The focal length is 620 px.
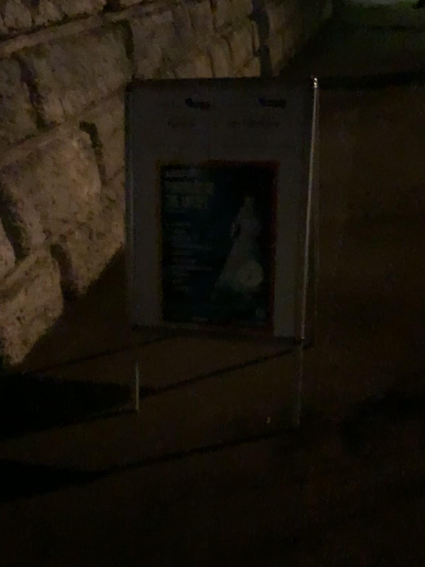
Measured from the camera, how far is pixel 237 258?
213cm

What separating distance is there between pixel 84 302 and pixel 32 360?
57 cm

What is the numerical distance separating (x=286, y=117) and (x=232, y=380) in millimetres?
1067

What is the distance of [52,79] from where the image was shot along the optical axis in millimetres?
3028

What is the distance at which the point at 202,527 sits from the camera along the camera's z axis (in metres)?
1.82

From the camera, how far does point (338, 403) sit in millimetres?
2327

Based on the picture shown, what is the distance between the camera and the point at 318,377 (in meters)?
2.49

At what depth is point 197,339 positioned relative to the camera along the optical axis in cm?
264

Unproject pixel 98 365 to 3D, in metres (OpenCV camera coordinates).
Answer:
(-0.48, 0.35, 2.63)

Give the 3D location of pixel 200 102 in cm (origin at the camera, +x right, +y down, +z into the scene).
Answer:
(-4, -60, 205)

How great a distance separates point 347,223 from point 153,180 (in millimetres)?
2200

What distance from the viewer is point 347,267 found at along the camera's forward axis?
11.3 feet

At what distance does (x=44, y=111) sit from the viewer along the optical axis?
294cm

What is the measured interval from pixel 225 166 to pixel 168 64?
10.0 feet

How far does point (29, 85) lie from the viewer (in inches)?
111

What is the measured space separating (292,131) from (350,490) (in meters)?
1.14

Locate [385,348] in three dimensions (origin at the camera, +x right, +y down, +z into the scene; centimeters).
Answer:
(74, 28, 266)

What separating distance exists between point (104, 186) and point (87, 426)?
5.84ft
